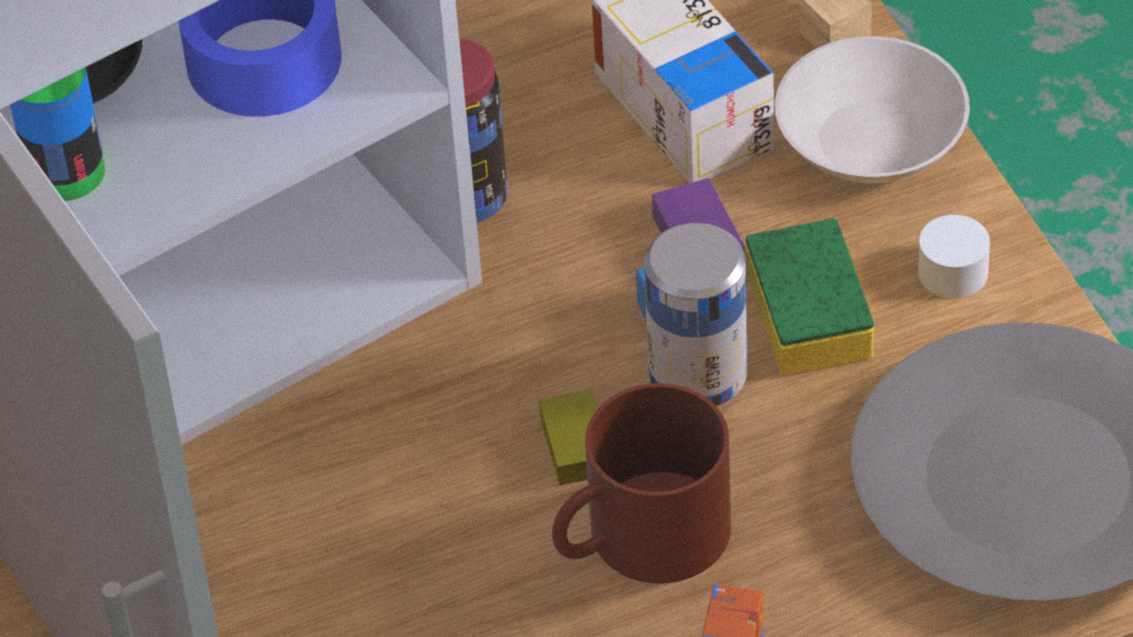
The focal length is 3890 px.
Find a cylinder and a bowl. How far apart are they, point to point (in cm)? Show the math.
Cylinder: pixel (953, 256), depth ≈ 264.5 cm
Bowl: pixel (872, 108), depth ≈ 277.8 cm
Offset in the image plane ≈ 11.7 cm
Depth offset = 277.8 - 264.5 = 13.3 cm
Total distance = √(offset in the image plane² + depth offset²) = √(11.7² + 13.3²) = 17.7 cm
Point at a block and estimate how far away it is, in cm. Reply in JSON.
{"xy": [567, 432], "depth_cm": 257.6}
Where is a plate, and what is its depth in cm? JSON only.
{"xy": [1005, 460], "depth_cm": 256.5}
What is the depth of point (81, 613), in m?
2.380
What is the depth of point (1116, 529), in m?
2.521
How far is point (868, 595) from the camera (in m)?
2.503
